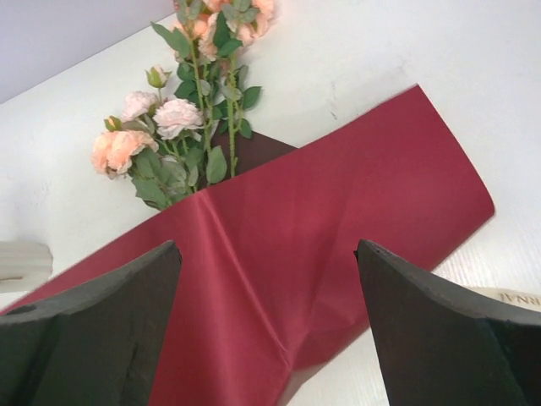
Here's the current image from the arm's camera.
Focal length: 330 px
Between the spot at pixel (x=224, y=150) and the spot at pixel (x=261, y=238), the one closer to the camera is the spot at pixel (x=261, y=238).
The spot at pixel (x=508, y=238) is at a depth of 35.0 centimeters.
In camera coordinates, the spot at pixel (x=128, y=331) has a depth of 9.5 centimeters.
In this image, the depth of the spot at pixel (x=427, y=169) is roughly 36.3 centimeters.
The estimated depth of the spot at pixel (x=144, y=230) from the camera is 30.2 centimeters.
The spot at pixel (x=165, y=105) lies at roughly 46.9 centimeters from the camera.
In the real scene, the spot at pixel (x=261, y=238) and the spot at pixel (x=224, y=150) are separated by 20.0 centimeters, point to point.
